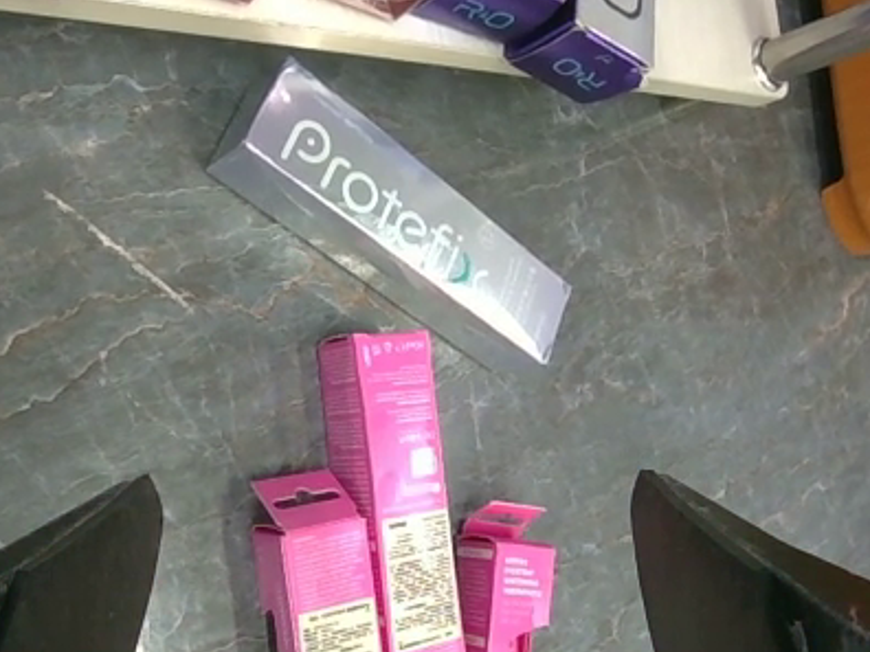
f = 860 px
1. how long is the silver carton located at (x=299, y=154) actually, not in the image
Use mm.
It's 170 mm long.
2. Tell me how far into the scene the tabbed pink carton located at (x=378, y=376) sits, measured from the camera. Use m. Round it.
The depth is 0.34 m.
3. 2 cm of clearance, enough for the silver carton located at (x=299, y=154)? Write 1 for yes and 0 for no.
0
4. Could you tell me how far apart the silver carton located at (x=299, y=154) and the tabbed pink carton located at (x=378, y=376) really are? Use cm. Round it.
~9 cm
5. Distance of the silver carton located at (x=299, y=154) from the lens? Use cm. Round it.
I'd estimate 33 cm.
